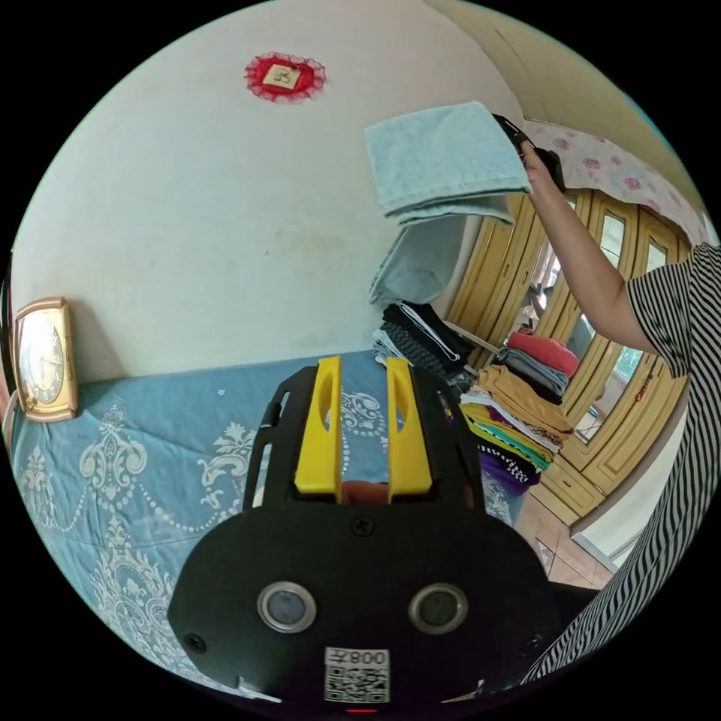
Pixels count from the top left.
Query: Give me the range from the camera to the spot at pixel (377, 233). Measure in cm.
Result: 95.5
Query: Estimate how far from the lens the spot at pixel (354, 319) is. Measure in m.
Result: 1.187
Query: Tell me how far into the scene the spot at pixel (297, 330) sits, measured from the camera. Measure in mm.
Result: 997
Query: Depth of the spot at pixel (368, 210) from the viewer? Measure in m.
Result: 0.850
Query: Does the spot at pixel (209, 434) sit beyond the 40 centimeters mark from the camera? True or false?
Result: true
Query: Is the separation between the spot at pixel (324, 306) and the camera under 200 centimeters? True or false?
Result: true
